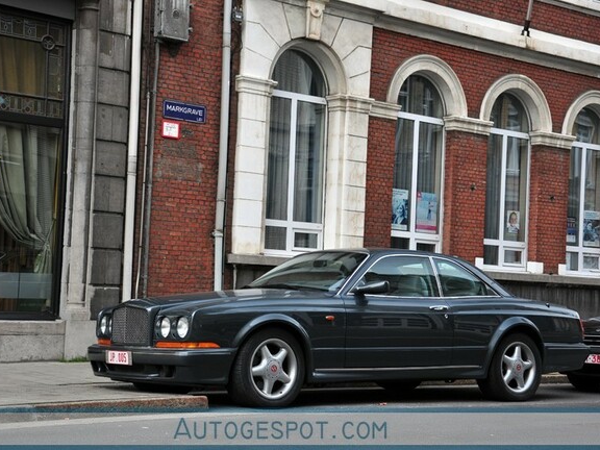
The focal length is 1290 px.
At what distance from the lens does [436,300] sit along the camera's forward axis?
13.1 m

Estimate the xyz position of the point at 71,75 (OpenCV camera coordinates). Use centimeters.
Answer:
(-292, -191, 1650)

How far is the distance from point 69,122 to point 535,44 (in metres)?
9.11

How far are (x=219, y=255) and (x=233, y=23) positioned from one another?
3.26 m

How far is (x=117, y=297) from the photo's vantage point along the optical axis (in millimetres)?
16705

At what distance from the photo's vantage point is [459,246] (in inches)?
832

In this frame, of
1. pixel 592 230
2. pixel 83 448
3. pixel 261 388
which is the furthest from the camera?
pixel 592 230

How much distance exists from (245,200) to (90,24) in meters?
3.34

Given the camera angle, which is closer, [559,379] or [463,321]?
[463,321]

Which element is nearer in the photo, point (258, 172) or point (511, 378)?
point (511, 378)

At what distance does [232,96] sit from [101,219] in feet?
9.29

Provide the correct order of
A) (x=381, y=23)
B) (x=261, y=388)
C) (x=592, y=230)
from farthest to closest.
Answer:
(x=592, y=230) → (x=381, y=23) → (x=261, y=388)

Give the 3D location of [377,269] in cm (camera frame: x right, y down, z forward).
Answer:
(77, 44, 1284)

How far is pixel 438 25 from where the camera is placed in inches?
809

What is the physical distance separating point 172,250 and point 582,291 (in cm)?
888

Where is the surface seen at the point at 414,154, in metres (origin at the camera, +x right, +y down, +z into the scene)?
(1.85, -1.14, 20.94)

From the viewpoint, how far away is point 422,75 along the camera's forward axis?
21.0 meters

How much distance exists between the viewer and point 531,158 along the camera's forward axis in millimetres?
22684

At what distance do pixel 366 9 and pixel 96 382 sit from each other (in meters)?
8.55

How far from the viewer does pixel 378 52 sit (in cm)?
1992

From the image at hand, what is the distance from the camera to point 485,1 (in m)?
21.5

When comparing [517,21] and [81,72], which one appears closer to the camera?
[81,72]

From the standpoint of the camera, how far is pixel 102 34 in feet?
54.4
